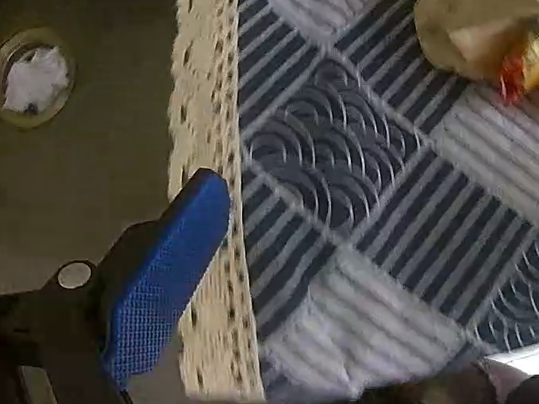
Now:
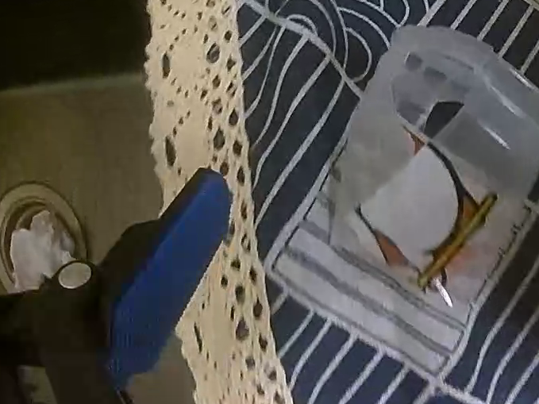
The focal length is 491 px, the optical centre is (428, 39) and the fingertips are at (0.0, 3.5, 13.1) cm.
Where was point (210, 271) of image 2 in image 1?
out of view
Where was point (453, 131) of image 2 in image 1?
out of view
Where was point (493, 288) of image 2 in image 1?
[371, 9]
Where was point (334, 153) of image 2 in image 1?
out of view
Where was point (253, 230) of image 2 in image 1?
out of view
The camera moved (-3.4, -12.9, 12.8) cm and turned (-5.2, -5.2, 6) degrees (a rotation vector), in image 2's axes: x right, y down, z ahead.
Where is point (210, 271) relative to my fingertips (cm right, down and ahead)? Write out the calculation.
Match in image 1: out of view, so can't triangulate
Depth by eye ≈ 13.7 cm
Right of the camera ≈ -7.2 cm
Down from the camera ≈ 7.6 cm
Offset = (right, down, depth) - fingertips = (-7.2, 7.6, 13.7) - (0.0, 3.5, 13.1) = (-7.2, 4.1, 0.6) cm
Is that point where the fingertips would close? no
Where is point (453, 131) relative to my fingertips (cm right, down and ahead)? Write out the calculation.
Match in image 1: out of view, so can't triangulate
Depth by eye ≈ 12.5 cm
Right of the camera = (x - centre x) * depth / focal length = (453 - 428) * 12.5 / 491 = 0.6 cm
Down from the camera = (y - centre y) * depth / focal length = (131 - 39) * 12.5 / 491 = 2.3 cm
Offset = (right, down, depth) - fingertips = (0.6, 2.3, 12.5) - (0.0, 3.5, 13.1) = (0.6, -1.2, -0.6) cm
Is that point where the fingertips would close? maybe
